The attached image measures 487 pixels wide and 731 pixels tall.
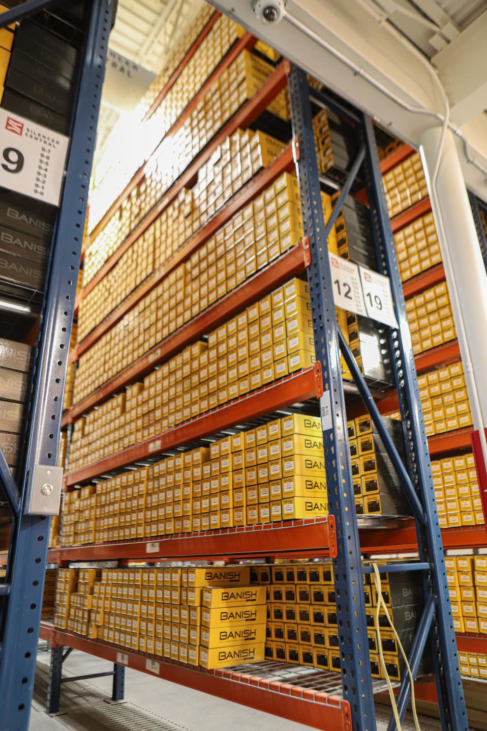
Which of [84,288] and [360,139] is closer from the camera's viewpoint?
[360,139]

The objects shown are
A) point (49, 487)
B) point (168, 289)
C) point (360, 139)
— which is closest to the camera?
point (49, 487)

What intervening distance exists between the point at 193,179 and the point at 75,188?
2.93 meters

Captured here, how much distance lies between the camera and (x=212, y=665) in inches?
104

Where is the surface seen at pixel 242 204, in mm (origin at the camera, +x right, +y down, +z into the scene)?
(-9, -1120, 3488)

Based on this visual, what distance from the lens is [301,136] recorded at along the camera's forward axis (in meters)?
2.79

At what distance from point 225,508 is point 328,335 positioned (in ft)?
4.01

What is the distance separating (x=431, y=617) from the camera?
230cm

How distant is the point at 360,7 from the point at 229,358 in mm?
2160

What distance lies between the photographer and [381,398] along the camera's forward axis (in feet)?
9.77

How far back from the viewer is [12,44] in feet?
5.71

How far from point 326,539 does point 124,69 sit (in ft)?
13.0

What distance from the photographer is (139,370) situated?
439 cm

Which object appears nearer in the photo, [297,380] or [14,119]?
[14,119]

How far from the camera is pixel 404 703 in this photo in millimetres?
2051

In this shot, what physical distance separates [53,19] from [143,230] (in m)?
3.12

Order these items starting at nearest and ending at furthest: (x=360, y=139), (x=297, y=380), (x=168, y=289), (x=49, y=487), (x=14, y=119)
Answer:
(x=49, y=487), (x=14, y=119), (x=297, y=380), (x=360, y=139), (x=168, y=289)

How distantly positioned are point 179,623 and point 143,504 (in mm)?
1074

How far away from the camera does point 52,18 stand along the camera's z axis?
1.87 metres

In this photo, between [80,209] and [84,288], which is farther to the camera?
[84,288]

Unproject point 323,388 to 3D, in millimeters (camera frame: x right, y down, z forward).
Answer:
(375, 108, 2338)

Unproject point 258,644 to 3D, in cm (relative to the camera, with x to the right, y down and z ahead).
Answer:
(9, 161, 290)

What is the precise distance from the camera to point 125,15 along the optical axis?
25.0 feet
